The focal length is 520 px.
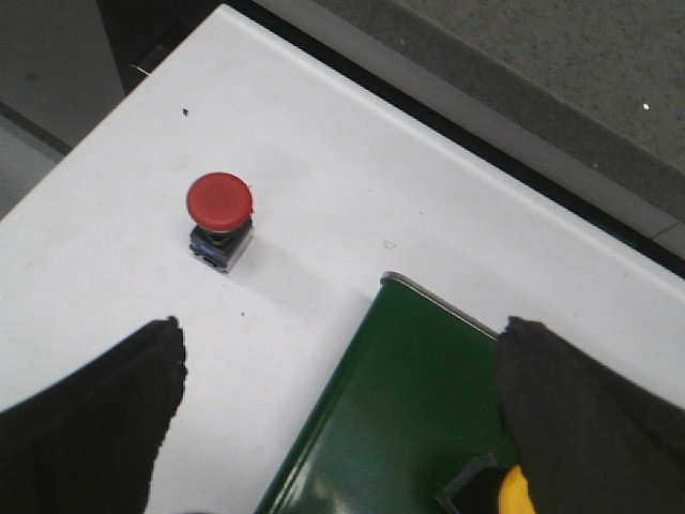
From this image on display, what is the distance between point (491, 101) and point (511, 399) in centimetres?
31.8

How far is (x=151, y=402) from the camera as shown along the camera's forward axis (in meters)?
0.10

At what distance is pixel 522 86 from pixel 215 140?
0.745 ft

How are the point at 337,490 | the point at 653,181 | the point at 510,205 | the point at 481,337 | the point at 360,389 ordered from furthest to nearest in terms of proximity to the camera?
the point at 510,205 > the point at 653,181 > the point at 481,337 > the point at 360,389 > the point at 337,490

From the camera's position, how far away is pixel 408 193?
16.46 inches

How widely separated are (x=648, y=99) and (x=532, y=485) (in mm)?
354

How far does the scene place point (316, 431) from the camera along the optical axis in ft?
0.90

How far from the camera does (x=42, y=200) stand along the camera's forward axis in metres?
0.36

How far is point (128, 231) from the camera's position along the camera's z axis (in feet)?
1.20

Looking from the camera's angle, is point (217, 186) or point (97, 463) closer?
point (97, 463)

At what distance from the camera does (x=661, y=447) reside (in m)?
0.07

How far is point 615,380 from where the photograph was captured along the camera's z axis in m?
0.08

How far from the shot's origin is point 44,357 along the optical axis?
325 millimetres

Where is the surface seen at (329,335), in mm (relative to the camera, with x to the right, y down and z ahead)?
(-10, 71, 362)

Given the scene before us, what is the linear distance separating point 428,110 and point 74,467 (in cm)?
41.2

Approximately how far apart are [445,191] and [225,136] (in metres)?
0.18

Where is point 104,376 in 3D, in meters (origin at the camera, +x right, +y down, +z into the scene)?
(-0.038, 0.023, 0.085)

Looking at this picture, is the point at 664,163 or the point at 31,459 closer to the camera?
the point at 31,459

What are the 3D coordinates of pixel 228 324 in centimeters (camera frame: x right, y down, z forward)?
(-7.7, 6.1, 35.2)

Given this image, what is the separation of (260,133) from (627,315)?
0.32 meters

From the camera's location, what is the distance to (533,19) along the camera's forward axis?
38.0 cm

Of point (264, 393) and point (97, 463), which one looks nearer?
point (97, 463)

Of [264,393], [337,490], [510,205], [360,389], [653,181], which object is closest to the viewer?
[337,490]
